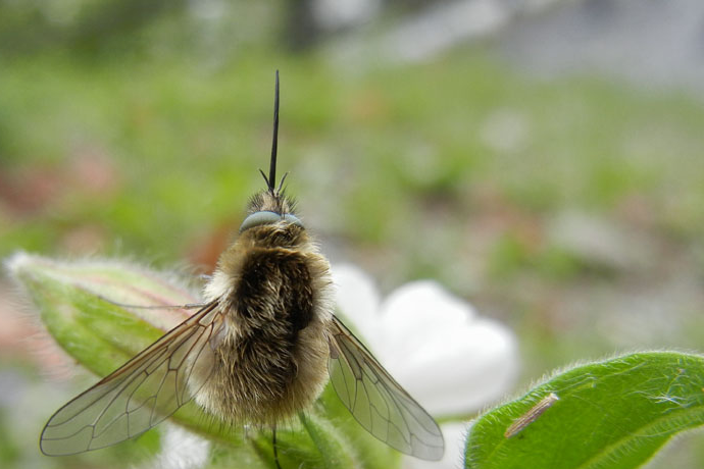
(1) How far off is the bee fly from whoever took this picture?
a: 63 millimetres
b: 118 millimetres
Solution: a
